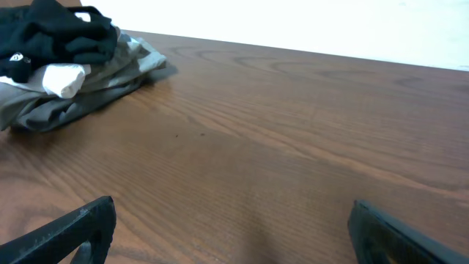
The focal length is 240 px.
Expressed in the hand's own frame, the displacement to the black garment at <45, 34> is two hundred eighty-five millimetres left, fifty-seven millimetres up and three hundred ten millimetres forward.
